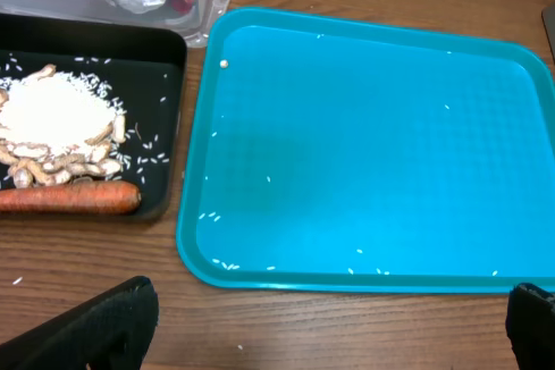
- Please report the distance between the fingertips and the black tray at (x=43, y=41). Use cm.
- 40.5cm
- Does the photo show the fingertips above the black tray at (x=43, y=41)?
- no
